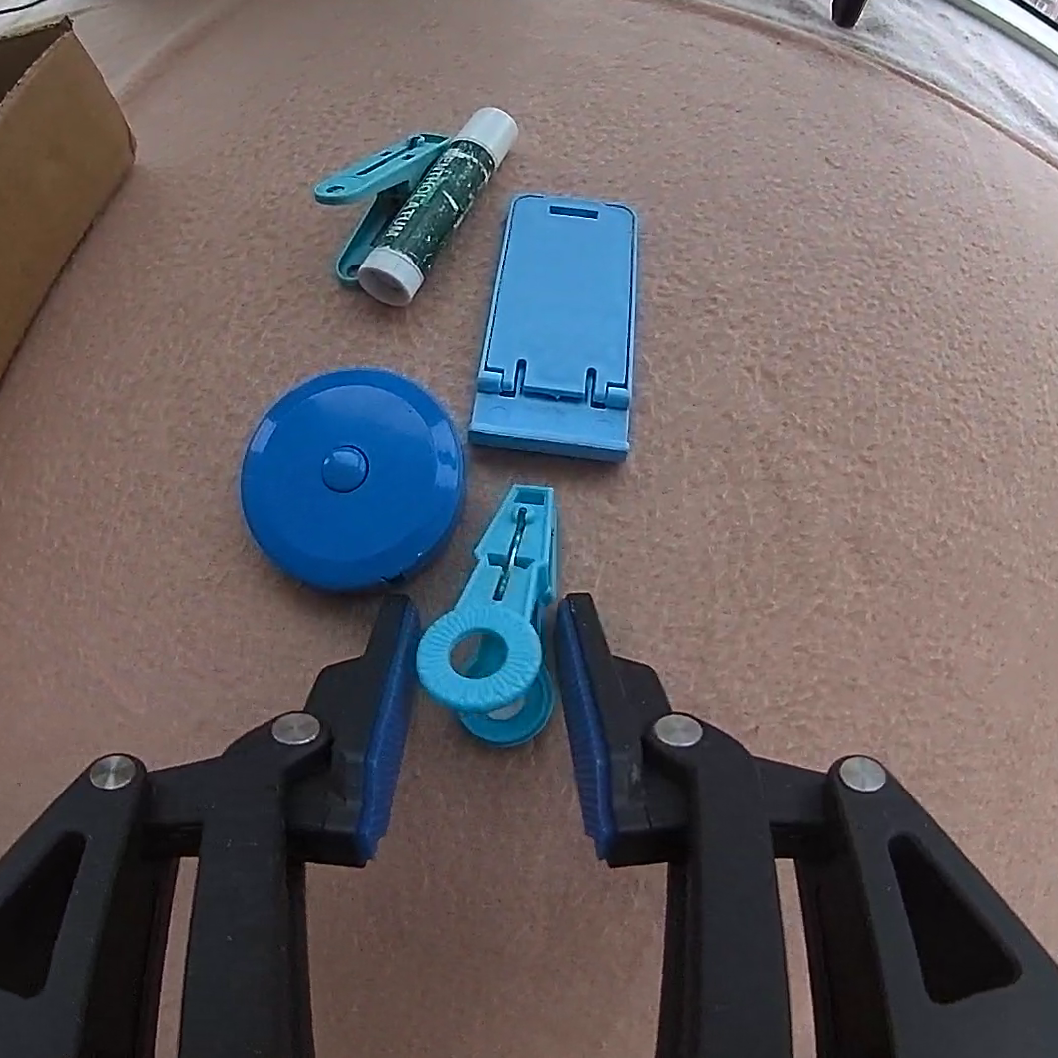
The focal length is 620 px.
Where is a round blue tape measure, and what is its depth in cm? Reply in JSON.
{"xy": [349, 494], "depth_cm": 12.5}
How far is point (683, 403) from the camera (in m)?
0.144
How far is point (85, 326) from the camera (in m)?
0.161
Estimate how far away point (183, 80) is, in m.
0.208
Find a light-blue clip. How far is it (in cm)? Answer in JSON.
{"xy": [498, 610], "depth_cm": 10.4}
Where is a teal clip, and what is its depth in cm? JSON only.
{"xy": [391, 167], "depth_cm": 14.8}
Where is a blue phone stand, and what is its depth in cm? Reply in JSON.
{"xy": [557, 323], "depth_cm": 14.8}
